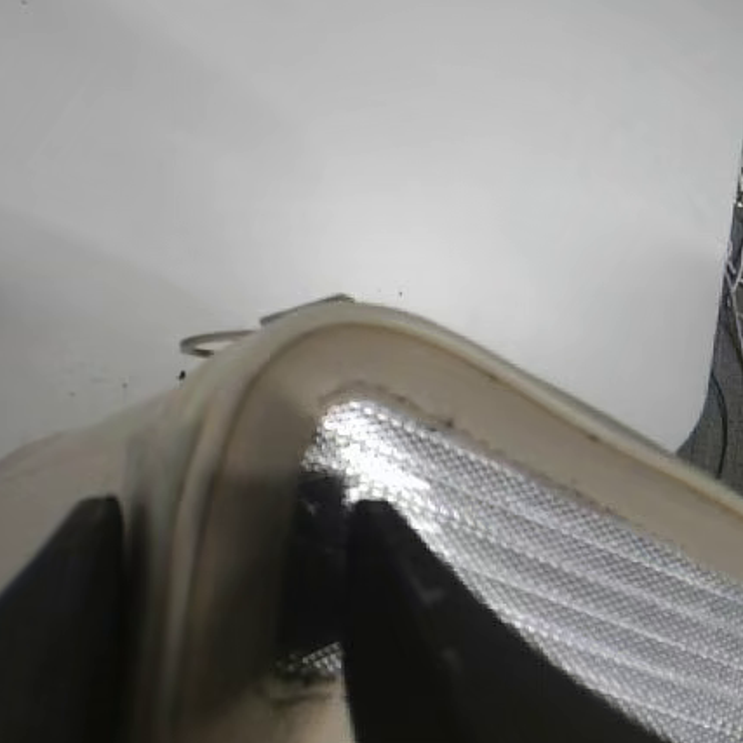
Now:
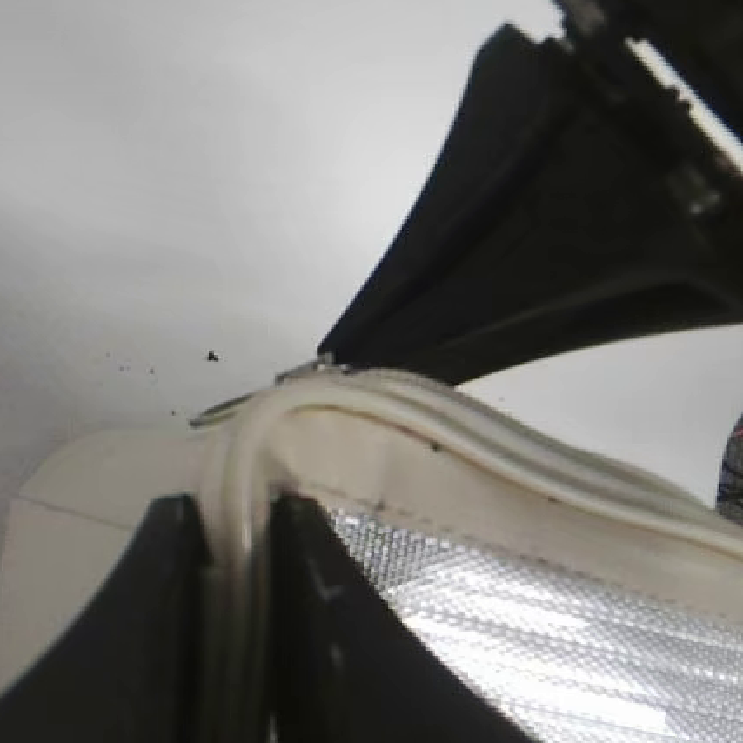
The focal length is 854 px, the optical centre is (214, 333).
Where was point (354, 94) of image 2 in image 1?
[351, 145]
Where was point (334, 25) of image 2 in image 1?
[337, 79]
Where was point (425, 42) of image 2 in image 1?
[416, 105]
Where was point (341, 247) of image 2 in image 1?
[332, 286]
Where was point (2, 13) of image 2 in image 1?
[31, 25]
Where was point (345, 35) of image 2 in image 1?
[346, 89]
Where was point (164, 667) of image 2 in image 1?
on the gripper
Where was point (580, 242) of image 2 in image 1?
moved
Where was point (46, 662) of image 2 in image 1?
on the gripper
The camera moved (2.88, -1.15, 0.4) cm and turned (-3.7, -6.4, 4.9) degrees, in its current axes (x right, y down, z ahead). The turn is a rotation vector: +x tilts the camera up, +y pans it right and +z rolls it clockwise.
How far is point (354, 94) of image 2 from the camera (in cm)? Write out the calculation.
In image 1: (351, 145)
Lens distortion: small
Corrected for the turn = (351, 145) rotated by (3.7, 6.4, -4.9) degrees = (434, 65)
Shift in x = 434 − 354 = 80 px
Pixels from centre = 434 − 214 = 220 px
Depth = (focal length × move right − pixels from centre × move ahead) ÷ shift = (854 × 2.88 − 220 × 0.4) ÷ 80 = (2459.52 − 88) ÷ 80 = 2371.52 ÷ 80 = 29.6 cm
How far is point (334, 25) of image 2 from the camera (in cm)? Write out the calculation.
In image 1: (337, 79)
Lens distortion: small
Corrected for the turn = (337, 79) rotated by (3.7, 6.4, -4.9) degrees = (414, -3)
Shift in x = 414 − 334 = 80 px
Pixels from centre = 414 − 214 = 200 px
Depth = (focal length × move right − pixels from centre × move ahead) ÷ shift = (854 × 2.88 − 200 × 0.4) ÷ 80 = (2459.52 − 80) ÷ 80 = 2379.52 ÷ 80 = 29.7 cm
